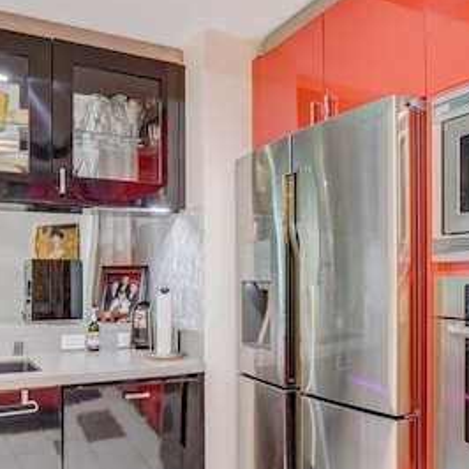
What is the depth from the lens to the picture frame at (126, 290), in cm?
290.4
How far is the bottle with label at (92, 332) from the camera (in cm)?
269.1
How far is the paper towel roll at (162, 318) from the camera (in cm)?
250.8
